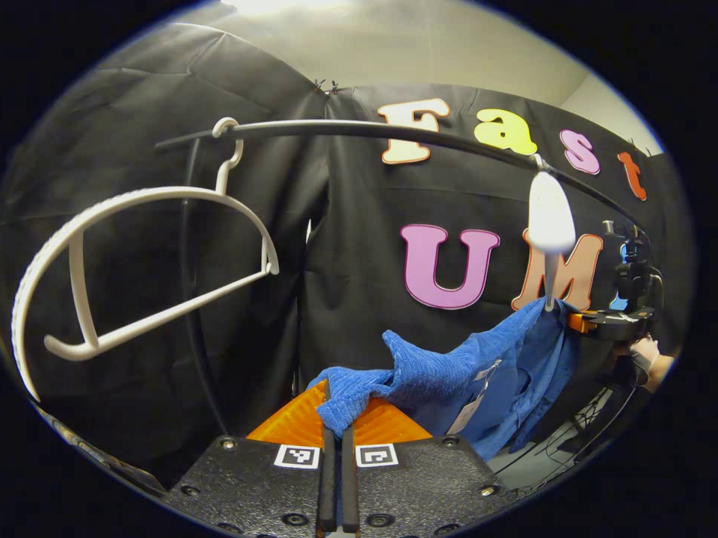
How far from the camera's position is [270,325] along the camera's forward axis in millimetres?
676

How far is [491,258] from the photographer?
641 mm

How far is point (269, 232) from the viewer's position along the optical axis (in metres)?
0.610

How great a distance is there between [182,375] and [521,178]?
1.105 meters

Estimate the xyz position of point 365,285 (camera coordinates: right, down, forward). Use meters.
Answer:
(0.022, 0.061, 0.794)

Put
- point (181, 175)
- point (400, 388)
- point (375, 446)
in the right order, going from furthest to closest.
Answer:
point (181, 175) → point (400, 388) → point (375, 446)

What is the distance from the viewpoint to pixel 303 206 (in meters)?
0.727

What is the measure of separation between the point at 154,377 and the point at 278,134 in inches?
20.96

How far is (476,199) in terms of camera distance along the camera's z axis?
25.59 inches

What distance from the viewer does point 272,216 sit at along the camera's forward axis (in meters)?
0.613

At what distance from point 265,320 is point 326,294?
25.6 cm

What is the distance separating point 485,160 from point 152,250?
91.5 centimetres

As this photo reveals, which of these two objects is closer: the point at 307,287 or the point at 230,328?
the point at 230,328

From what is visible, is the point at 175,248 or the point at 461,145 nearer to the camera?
the point at 461,145

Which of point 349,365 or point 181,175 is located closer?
point 181,175

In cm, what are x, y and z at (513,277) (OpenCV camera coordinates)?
(46.7, 2.7, 61.4)

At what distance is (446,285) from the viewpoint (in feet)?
2.295

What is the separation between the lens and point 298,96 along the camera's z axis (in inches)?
25.44

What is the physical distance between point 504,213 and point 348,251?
1.763 feet

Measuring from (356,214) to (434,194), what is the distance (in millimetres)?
273

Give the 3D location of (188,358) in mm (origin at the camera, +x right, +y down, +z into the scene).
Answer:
(-364, 221, 387)

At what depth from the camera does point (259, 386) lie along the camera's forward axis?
65.9 centimetres

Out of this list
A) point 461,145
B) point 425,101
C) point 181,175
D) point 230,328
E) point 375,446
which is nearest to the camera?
point 375,446
